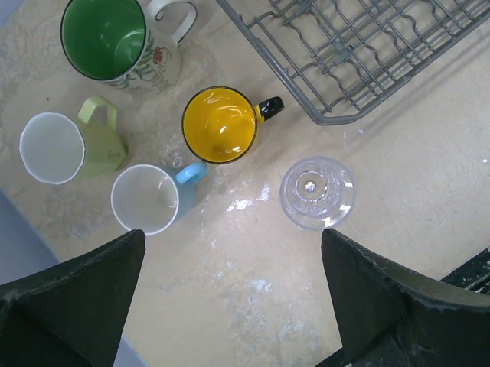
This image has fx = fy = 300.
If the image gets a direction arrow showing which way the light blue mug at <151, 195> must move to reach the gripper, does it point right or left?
right

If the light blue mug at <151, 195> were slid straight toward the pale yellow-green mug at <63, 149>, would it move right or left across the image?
left

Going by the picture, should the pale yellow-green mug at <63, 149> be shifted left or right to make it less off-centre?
right

